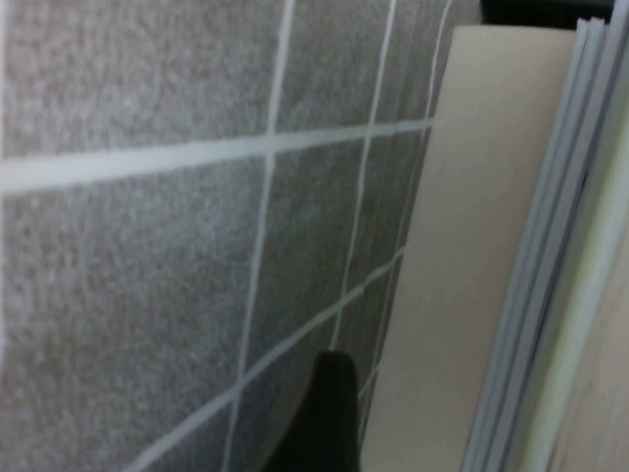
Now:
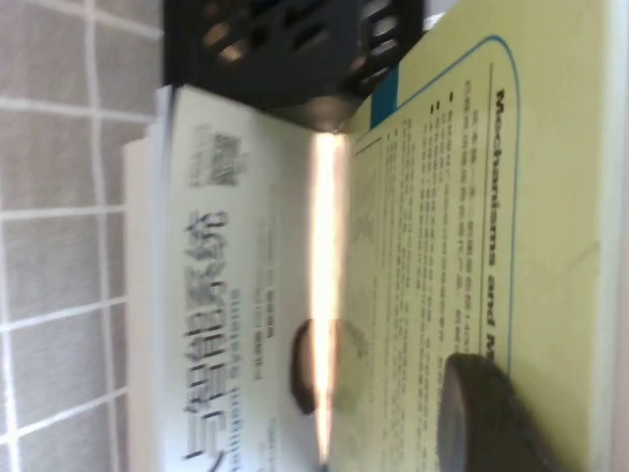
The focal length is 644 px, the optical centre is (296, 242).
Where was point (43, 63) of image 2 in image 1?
out of view
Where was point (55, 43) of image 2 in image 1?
out of view
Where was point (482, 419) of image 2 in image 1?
on the gripper
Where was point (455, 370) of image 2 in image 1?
on the gripper
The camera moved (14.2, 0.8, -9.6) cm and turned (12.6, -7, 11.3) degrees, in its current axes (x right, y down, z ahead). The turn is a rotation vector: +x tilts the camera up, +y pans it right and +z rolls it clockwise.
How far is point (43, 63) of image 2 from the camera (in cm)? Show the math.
Match in image 1: out of view, so can't triangulate
Estimated depth ≈ 25.6 cm
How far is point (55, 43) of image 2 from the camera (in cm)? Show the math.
Match in image 1: out of view, so can't triangulate
Estimated depth ≈ 26.0 cm
